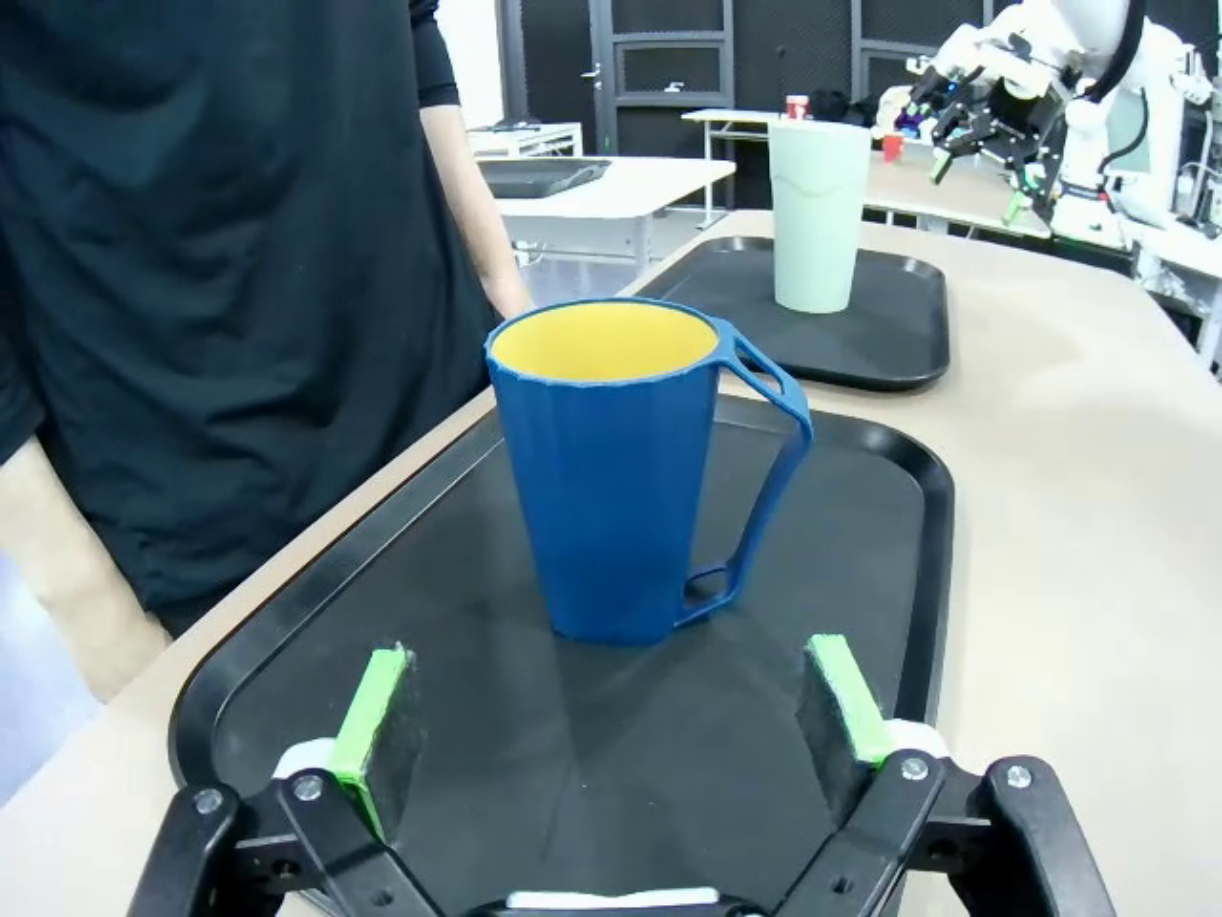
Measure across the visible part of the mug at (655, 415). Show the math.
Physical span ≈ 12.7 cm
Edges: (628, 299), (702, 617)
Apparent span = √((702 - 628)² + (617 - 299)²) = 326 px
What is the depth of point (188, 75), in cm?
28.6
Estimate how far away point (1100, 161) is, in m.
1.420
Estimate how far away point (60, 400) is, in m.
0.317
